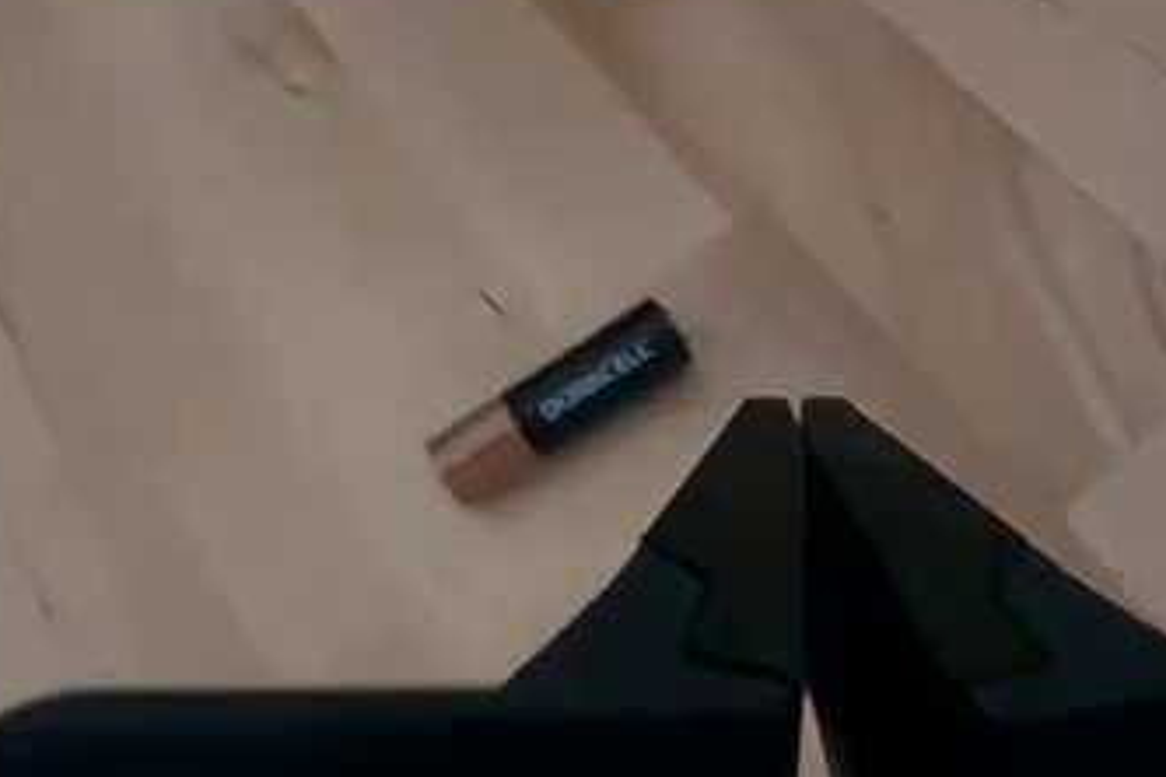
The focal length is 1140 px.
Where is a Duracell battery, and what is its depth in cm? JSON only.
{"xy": [484, 453], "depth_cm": 20.3}
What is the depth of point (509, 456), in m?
0.203
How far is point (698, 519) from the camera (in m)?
0.078
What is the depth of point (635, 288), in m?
0.217
